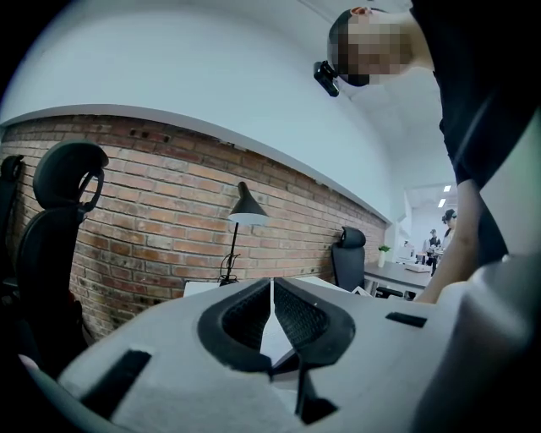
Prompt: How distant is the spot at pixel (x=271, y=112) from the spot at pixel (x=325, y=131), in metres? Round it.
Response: 0.45 metres

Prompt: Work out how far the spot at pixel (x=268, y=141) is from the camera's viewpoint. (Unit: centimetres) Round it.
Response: 56 centimetres

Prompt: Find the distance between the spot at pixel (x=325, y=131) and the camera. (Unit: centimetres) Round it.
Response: 78 centimetres

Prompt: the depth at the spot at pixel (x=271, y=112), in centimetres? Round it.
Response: 57 centimetres

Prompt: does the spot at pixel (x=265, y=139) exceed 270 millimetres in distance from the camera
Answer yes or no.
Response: yes

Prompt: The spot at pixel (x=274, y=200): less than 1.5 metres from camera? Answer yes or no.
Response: yes

